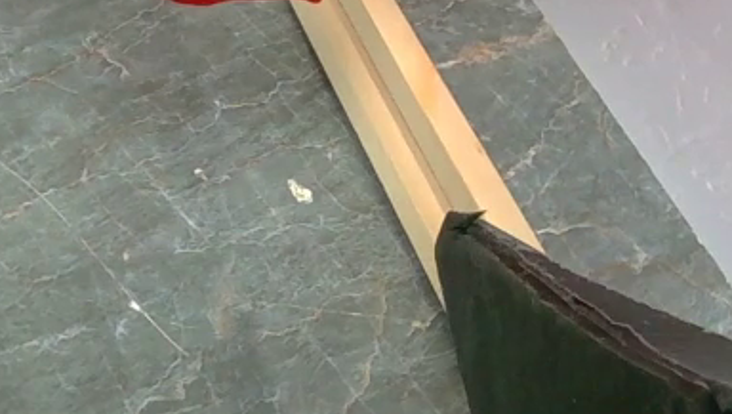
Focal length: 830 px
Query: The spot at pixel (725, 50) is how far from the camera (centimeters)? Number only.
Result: 34.4
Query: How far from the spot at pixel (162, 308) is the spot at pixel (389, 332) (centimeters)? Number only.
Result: 7.0
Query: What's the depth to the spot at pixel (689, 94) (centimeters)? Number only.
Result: 35.9
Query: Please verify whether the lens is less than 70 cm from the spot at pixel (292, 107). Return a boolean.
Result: True
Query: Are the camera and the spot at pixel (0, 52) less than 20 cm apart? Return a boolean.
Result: False
